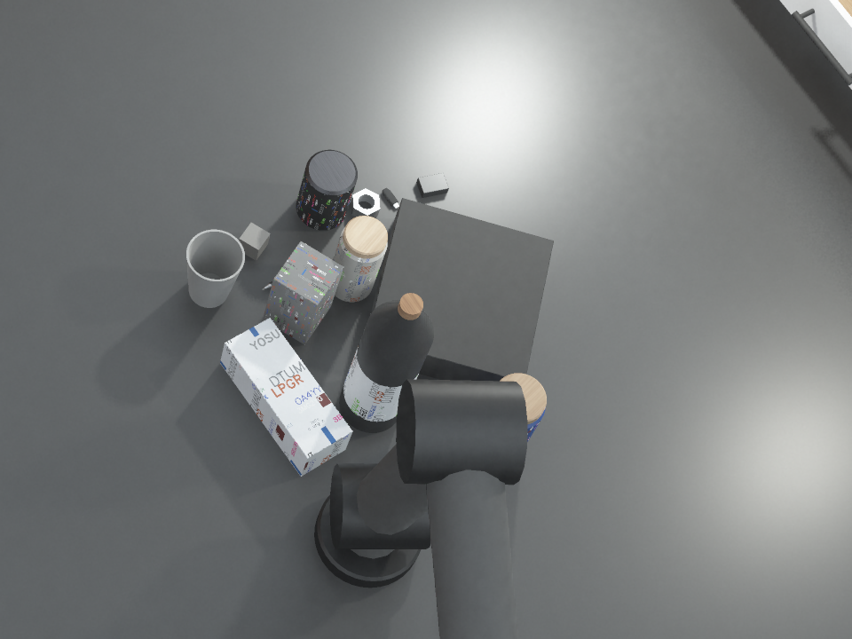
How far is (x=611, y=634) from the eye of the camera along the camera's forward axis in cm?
262.8

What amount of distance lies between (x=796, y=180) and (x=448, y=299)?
0.64m

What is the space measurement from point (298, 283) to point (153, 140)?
0.37 meters

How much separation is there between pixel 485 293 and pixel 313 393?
298 millimetres

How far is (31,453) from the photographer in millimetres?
2585

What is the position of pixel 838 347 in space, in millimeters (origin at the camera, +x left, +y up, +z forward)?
(-610, -41, 2897)

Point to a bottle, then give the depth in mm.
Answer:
(385, 363), 2498 mm

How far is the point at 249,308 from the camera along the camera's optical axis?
2.74m

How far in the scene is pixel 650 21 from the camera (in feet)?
10.16

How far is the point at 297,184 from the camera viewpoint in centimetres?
284.3

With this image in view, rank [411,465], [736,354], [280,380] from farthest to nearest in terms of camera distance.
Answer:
1. [736,354]
2. [280,380]
3. [411,465]

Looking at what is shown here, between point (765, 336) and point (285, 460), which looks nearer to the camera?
point (285, 460)

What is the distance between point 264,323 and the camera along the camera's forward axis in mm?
2659

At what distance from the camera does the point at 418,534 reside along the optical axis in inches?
97.80

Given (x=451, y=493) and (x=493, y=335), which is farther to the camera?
(x=493, y=335)

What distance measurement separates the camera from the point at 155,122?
2844 mm

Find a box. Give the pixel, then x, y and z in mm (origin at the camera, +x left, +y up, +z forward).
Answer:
[468, 289], at (-59, 42, 2748)

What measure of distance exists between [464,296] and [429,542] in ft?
1.32

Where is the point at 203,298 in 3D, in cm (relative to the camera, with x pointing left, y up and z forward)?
(30.6, 2.9, 269.7)
